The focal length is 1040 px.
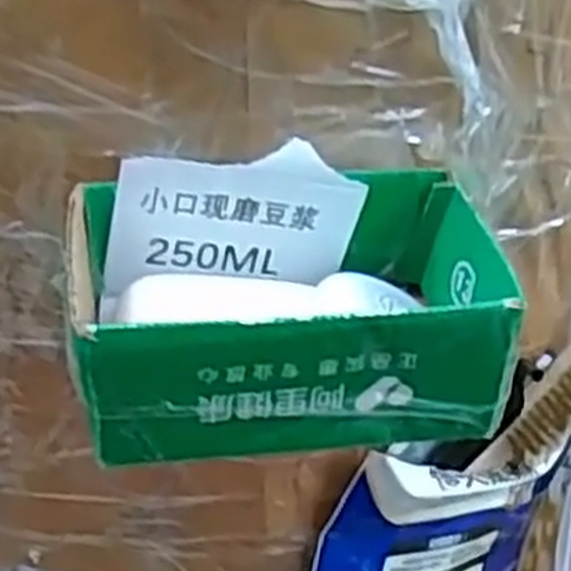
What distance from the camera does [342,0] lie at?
0.387m

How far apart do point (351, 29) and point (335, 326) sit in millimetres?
122

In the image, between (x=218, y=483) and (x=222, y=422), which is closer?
(x=222, y=422)

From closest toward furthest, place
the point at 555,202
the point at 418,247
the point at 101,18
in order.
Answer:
the point at 101,18 → the point at 418,247 → the point at 555,202

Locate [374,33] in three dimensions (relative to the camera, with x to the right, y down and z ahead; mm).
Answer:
(33, -95, 398)

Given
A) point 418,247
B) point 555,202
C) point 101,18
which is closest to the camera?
point 101,18

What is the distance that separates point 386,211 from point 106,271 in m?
0.113

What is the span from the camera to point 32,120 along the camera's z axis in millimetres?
402

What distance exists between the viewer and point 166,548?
19.57 inches

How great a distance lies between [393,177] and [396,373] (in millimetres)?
92

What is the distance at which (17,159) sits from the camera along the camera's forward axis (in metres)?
0.410

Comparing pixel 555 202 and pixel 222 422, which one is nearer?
pixel 222 422

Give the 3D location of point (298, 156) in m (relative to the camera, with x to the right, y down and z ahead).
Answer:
(0.005, -0.047, 0.385)

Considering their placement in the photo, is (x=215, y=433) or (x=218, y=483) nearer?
(x=215, y=433)

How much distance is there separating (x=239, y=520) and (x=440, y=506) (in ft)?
0.319

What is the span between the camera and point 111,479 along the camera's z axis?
478 mm

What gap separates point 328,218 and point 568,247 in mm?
154

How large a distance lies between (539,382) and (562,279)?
0.051 m

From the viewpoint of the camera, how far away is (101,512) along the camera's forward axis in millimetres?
489

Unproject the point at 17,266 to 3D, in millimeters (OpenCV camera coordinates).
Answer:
(-112, -8, 432)

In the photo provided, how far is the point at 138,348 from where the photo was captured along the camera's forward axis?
0.330 metres

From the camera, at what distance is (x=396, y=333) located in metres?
0.344

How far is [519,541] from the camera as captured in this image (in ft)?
1.887
